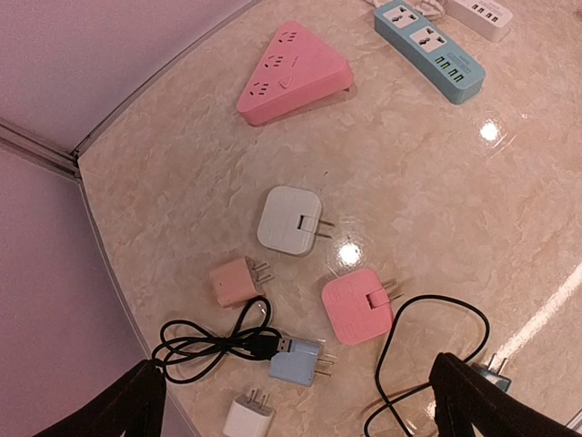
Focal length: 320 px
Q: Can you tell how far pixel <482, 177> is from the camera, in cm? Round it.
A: Pixel <482, 177> sits about 29 cm away.
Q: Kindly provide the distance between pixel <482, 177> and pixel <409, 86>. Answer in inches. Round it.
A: 5 in
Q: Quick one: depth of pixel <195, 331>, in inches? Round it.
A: The depth is 13 in.
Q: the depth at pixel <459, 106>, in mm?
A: It's about 316 mm away.
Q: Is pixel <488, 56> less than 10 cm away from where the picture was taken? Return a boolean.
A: False
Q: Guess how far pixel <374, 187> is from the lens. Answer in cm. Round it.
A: Maybe 32 cm.
